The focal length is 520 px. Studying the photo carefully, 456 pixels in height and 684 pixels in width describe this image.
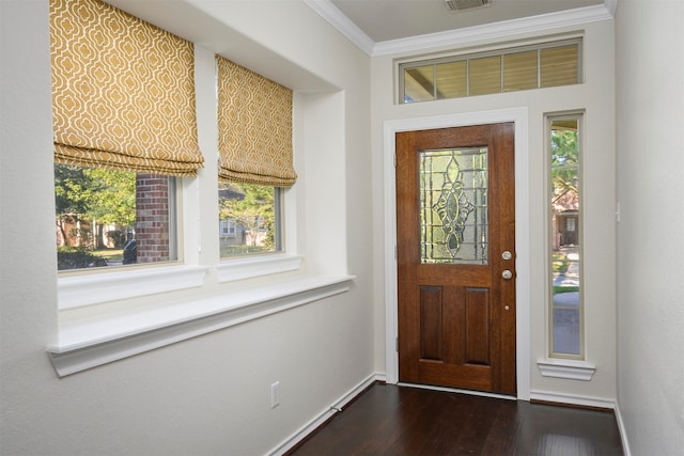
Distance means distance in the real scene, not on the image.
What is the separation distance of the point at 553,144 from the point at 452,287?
1.20 m

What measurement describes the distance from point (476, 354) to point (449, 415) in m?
0.58

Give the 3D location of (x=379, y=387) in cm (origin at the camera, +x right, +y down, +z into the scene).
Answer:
(28, 117, 382)

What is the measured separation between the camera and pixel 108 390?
69.4 inches

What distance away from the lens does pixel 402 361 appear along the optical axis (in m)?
3.88

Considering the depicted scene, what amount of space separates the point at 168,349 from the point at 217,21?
4.60ft

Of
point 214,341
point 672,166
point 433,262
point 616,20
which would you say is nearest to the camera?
point 672,166

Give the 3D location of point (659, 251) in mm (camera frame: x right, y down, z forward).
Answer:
(984, 73, 1615)

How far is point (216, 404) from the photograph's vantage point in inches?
89.7

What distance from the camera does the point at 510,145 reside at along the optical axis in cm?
357

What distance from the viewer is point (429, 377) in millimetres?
3801

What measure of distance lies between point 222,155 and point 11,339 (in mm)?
1477

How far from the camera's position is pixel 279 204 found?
3.47 m

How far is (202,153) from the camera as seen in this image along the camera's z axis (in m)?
2.59

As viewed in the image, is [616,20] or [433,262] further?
[433,262]

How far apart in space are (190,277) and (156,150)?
617 mm

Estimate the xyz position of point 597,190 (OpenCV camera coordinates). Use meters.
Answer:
(1.63, -0.24, 3.33)

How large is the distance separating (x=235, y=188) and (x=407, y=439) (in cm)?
171

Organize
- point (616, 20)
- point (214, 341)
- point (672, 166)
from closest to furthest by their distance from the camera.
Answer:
point (672, 166) < point (214, 341) < point (616, 20)

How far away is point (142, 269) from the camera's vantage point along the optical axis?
2.31 metres

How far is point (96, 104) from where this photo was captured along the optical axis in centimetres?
203

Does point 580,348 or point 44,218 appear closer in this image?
point 44,218

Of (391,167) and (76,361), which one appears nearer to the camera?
(76,361)
